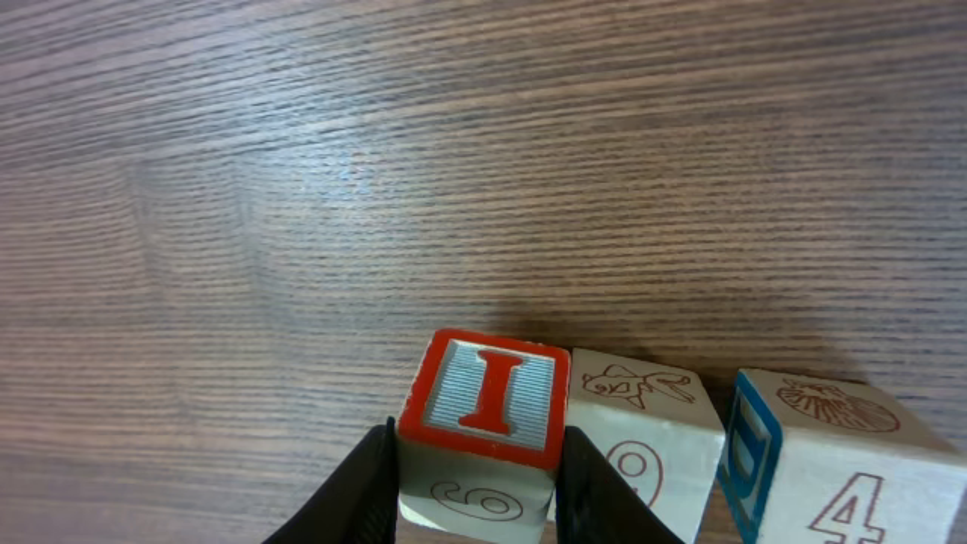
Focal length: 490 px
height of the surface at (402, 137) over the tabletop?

0.0 inches

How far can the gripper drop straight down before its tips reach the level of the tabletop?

1.5 inches

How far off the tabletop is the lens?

4.8 inches

